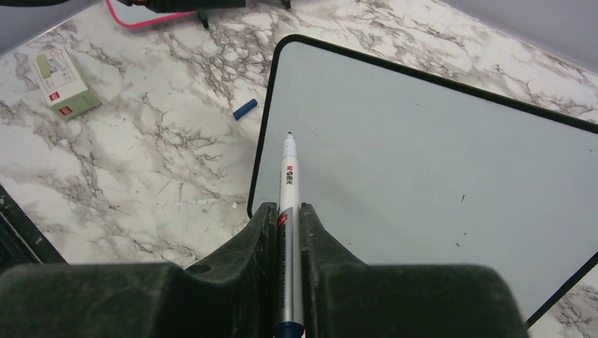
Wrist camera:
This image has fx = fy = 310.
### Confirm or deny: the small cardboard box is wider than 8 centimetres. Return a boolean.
False

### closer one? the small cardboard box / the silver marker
The silver marker

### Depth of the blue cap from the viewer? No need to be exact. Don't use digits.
Forty-five centimetres

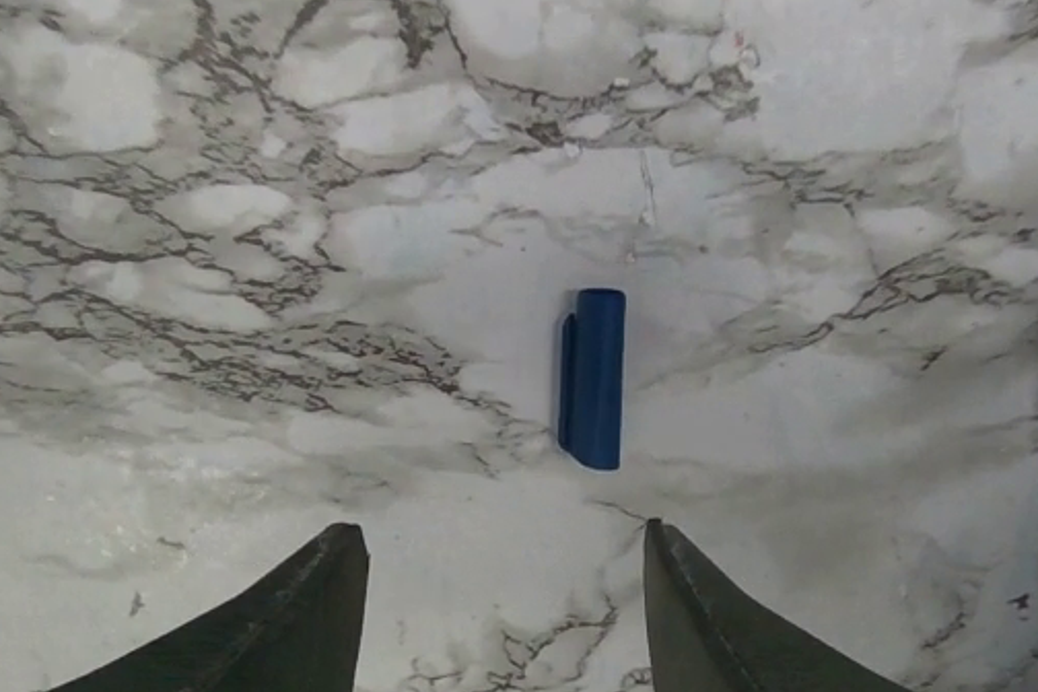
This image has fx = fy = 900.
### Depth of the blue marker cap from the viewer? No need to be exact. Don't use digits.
Twenty centimetres

